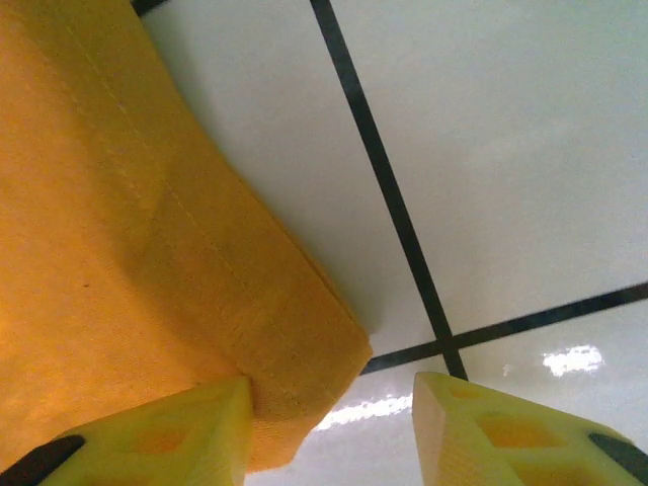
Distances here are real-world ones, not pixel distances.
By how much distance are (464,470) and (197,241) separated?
70 mm

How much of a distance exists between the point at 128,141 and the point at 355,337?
0.227 feet

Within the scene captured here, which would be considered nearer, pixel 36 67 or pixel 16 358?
pixel 36 67

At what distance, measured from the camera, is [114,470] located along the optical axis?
58 mm

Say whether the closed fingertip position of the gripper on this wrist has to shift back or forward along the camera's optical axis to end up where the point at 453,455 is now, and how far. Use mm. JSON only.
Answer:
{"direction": "back", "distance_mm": 27}

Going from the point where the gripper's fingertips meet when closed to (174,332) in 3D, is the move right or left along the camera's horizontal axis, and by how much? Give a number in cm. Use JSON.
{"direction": "left", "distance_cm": 3.9}

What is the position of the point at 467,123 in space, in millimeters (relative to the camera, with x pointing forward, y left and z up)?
(84, -30, 26)

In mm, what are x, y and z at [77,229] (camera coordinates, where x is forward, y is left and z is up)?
(95, 59, 4)

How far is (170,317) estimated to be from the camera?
0.10 metres

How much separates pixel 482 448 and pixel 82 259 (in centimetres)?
9.5

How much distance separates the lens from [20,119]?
0.09m

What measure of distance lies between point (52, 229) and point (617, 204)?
128 millimetres

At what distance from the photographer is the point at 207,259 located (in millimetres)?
93

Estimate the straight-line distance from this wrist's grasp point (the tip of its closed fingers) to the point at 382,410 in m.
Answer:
0.02

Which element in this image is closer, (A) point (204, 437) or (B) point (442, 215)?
(A) point (204, 437)

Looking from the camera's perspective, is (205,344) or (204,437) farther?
(205,344)

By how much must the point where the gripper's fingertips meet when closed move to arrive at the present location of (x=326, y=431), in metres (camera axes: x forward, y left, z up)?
(0.017, 0.001, -0.016)

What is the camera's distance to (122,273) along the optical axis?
96 mm

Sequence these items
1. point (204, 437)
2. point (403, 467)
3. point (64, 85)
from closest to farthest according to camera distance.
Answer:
1. point (204, 437)
2. point (64, 85)
3. point (403, 467)

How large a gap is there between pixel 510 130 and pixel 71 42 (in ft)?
0.31

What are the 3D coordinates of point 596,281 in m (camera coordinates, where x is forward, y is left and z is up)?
(0.088, -0.061, -0.008)

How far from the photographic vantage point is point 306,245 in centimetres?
9.7

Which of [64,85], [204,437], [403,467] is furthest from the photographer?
[403,467]

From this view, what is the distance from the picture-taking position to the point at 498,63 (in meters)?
0.08

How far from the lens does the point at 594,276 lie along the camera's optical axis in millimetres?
88

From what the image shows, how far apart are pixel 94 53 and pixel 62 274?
5.3cm

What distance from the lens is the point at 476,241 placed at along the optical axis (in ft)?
0.30
